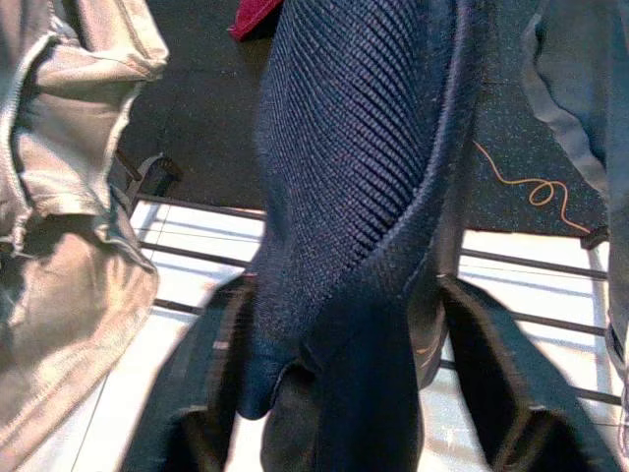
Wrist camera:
Prompt: Depth-wise, which is further back, the surface at x=360, y=286 or the surface at x=280, y=147?
A) the surface at x=360, y=286
B) the surface at x=280, y=147
Response: B

Prompt: Depth-wise, which is further back, the surface at x=560, y=251 or the surface at x=571, y=408?
A) the surface at x=571, y=408
B) the surface at x=560, y=251
Response: B

Prompt: Depth-wise, which is further back, the surface at x=168, y=420 or the surface at x=506, y=317?
A) the surface at x=168, y=420
B) the surface at x=506, y=317
Response: B

Prompt: Depth to the surface at x=364, y=402, please.
A) 15.4 cm
B) 3.8 cm
C) 7.7 cm
D) 30.8 cm
Response: C

Prompt: Give the 3D distance separating the surface at x=506, y=317 and the surface at x=168, y=420.
A) 4.7 cm
B) 10.5 cm
C) 7.0 cm
D) 15.8 cm
Response: C

